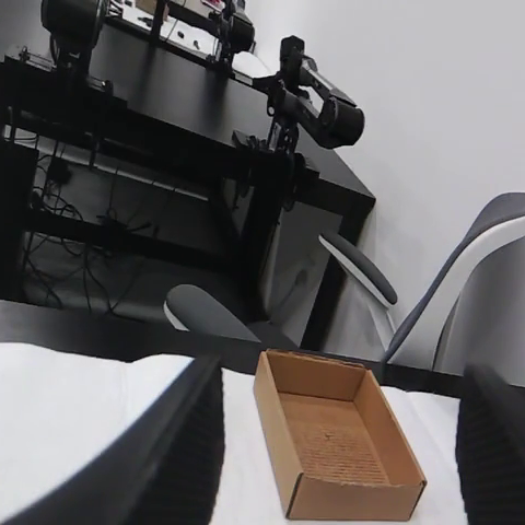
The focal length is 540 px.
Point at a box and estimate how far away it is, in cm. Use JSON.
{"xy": [316, 481], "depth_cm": 37.6}
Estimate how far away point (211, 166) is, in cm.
98.1
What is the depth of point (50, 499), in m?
0.073
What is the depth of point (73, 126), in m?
0.866
